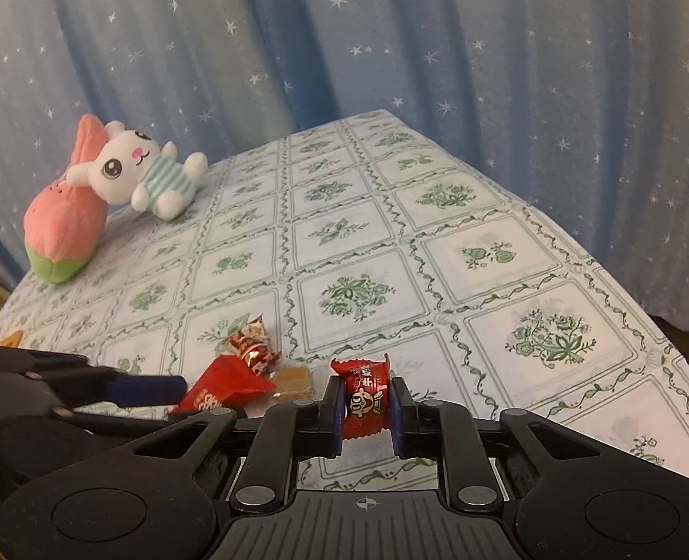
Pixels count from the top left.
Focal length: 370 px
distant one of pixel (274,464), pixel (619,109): pixel (619,109)
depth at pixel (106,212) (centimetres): 49
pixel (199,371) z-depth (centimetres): 25
